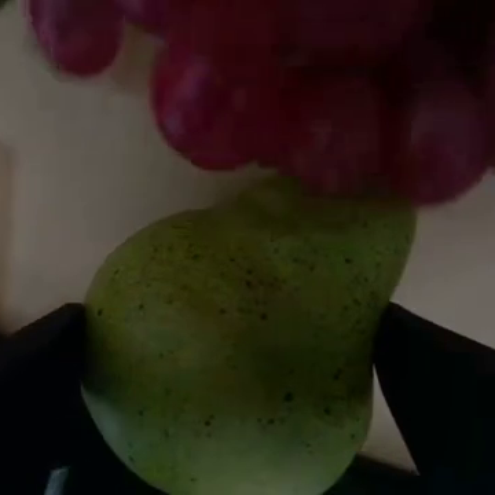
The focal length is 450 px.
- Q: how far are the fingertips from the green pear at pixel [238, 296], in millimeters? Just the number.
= 24
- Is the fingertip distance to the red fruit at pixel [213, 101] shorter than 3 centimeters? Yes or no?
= no
